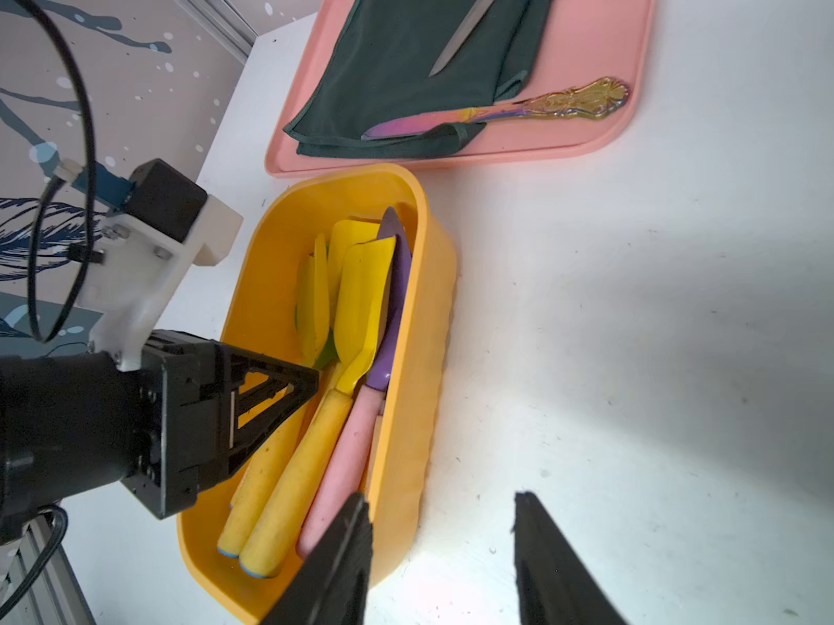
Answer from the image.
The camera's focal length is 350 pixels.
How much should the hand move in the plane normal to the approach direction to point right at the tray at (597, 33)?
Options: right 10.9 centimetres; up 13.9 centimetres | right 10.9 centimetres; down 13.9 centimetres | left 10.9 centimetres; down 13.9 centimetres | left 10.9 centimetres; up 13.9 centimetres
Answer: right 10.9 centimetres; up 13.9 centimetres
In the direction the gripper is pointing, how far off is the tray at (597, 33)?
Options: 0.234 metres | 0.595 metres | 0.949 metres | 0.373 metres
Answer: 0.234 metres
